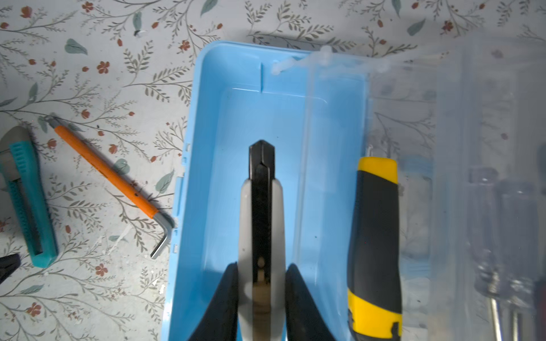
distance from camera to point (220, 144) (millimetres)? 235mm, roughly.
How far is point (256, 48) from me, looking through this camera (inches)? The camera is 6.7in from point (256, 48).
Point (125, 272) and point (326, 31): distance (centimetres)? approx 37.8cm
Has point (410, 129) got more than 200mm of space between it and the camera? Yes
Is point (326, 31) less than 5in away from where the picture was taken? No
